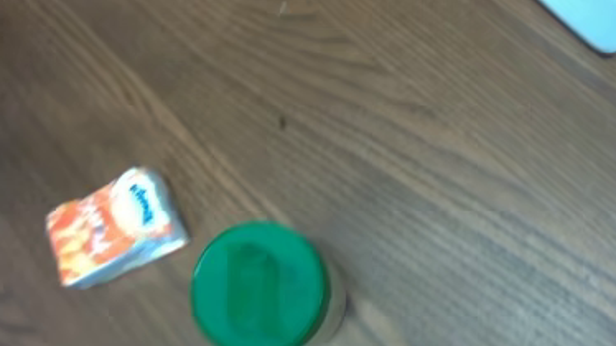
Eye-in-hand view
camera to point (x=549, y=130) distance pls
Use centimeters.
Roughly 33.4 cm.
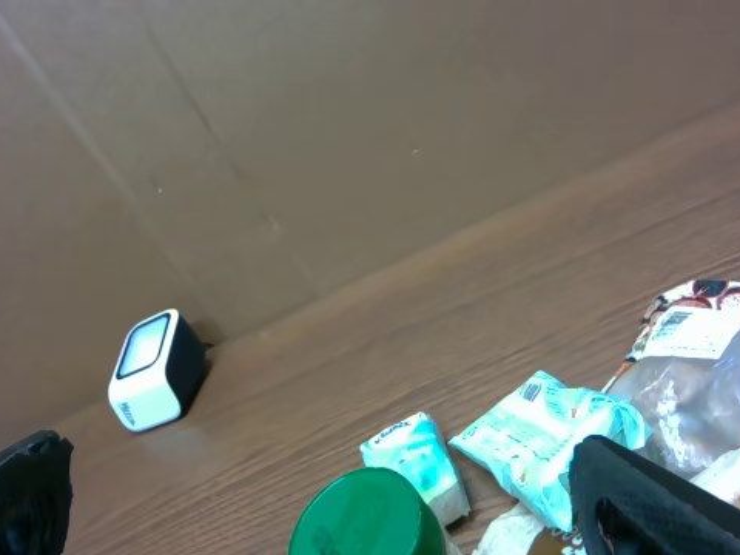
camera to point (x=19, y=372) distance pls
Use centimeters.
Roughly 73.2 cm.
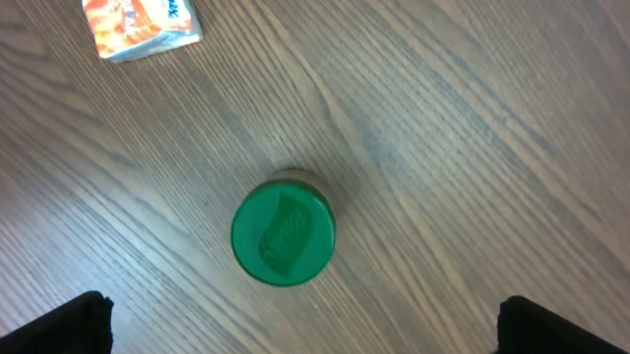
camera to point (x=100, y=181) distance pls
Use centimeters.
Roughly 32.3 cm.
